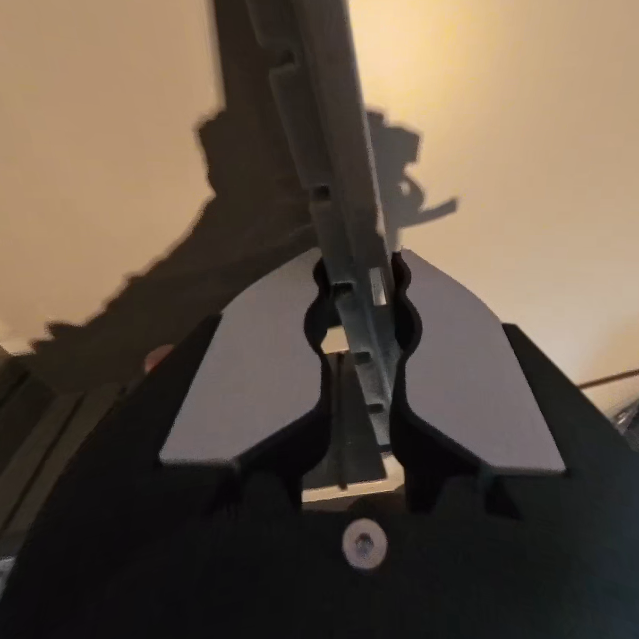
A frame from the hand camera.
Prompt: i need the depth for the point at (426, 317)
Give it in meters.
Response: 0.095 metres.

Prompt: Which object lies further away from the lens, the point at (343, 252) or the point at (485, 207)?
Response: The point at (485, 207).

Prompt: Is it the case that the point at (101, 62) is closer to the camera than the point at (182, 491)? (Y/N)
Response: N.

